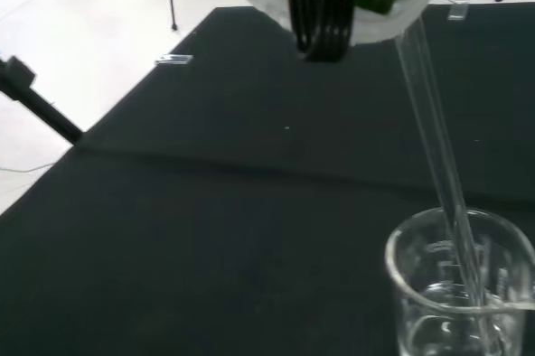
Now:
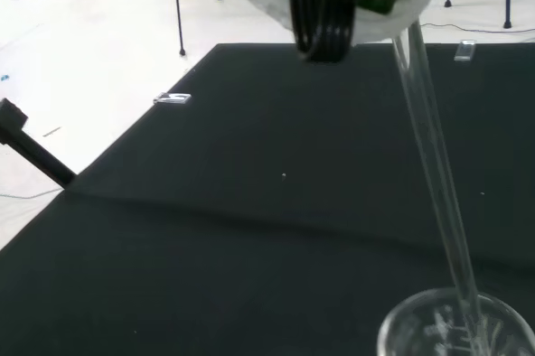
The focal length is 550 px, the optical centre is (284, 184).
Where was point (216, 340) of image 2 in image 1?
[229, 275]
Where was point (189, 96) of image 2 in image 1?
[190, 57]
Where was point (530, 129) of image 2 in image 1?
[522, 82]
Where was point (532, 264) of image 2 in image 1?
[525, 202]
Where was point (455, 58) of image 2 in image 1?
[449, 17]
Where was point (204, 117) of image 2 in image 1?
[207, 77]
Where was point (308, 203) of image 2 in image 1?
[312, 154]
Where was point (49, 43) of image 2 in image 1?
[38, 19]
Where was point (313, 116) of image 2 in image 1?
[313, 74]
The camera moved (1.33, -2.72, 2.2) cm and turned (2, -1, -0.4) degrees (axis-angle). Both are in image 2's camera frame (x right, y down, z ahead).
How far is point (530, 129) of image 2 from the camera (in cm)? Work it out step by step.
Same point in image 1: (522, 82)
Lens distortion: small
With the camera's turn undone = (522, 82) rotated by (-2, 1, 0.4) degrees = (533, 103)
Parallax in y = 103 - 129 = -26 px
Pixels from centre = 103 - 184 = -81 px
Depth = (focal length × move down - pixels from centre × move ahead) / parallax = (550 × (-2.72) - (-81) × 2.2) / (-26) = (-1496 - (-178.2)) / (-26) = -1317.8 / (-26) = 50.7 cm
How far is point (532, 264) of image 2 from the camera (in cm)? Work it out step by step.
Same point in image 1: (525, 202)
Lens distortion: small
With the camera's turn undone = (525, 202) rotated by (-2, 1, 0.4) degrees = (537, 223)
Parallax in y = 223 - 264 = -41 px
Pixels from centre = 223 - 184 = 39 px
Depth = (focal length × move down - pixels from centre × move ahead) / parallax = (550 × (-2.72) - 39 × 2.2) / (-41) = (-1496 - 85.8) / (-41) = -1581.8 / (-41) = 38.6 cm
